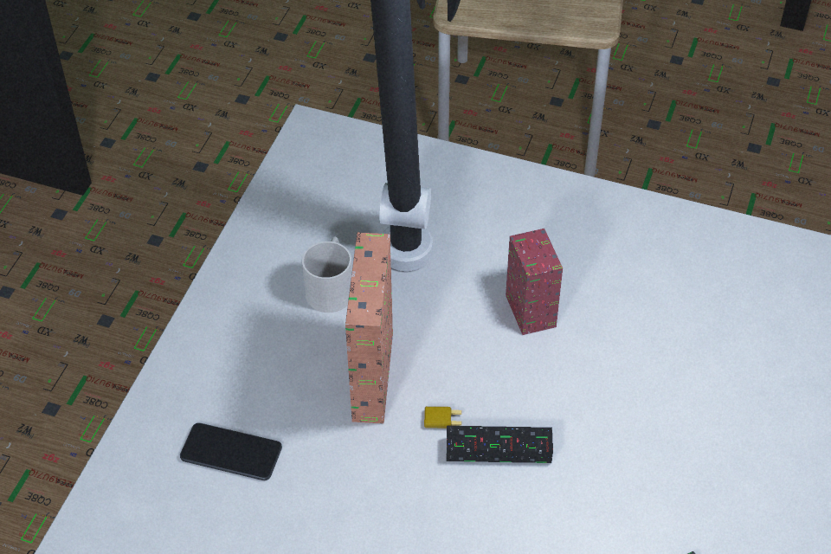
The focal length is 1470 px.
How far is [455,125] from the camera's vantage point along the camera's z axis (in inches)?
153.12

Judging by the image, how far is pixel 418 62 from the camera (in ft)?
13.273

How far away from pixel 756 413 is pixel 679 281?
0.997 feet

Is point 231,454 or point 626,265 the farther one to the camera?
point 626,265

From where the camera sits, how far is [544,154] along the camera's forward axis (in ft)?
12.526

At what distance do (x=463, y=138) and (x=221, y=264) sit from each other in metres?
1.299

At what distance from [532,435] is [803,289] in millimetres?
611

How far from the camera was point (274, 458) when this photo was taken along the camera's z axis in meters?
2.420

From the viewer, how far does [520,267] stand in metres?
2.494

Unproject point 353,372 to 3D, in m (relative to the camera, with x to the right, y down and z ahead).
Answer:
(-0.099, 0.154, 2.364)

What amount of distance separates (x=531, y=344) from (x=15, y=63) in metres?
1.545

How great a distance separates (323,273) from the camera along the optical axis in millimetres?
2668

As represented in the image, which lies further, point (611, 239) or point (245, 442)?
point (611, 239)

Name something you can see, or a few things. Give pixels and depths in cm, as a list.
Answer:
- phone [231,451]: 242.9 cm

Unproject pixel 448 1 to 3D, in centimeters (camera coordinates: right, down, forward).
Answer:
(6.0, -49.9, 266.2)

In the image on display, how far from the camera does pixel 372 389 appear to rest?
239.6 cm

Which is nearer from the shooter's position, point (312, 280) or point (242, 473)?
point (242, 473)

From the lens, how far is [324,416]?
8.142 ft
